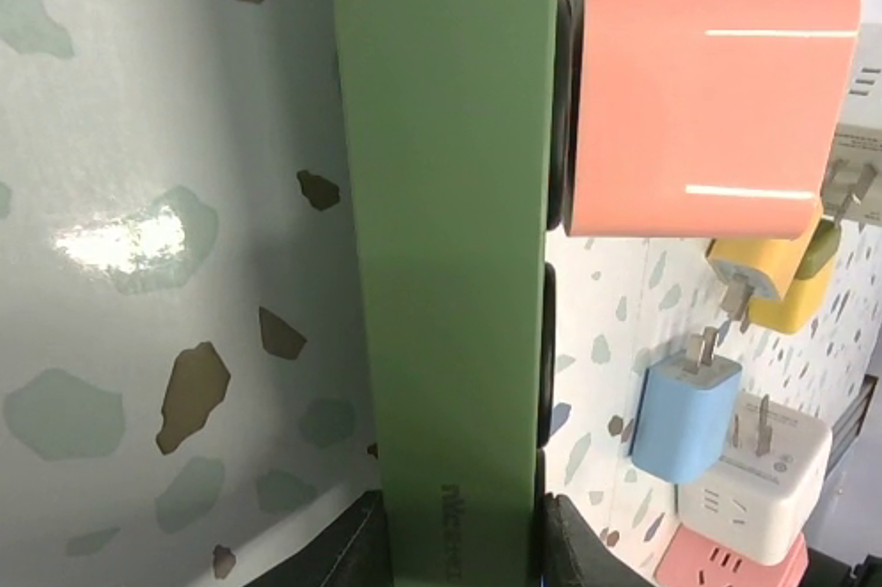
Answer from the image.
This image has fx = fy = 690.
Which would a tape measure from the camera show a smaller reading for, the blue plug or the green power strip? The green power strip.
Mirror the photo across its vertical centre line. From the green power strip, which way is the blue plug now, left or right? Left.
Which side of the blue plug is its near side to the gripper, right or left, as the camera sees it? Left.
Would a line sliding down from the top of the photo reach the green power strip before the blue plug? Yes.
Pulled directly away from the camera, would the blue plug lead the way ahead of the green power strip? Yes.
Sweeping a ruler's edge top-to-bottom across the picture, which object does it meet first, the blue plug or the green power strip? The green power strip.
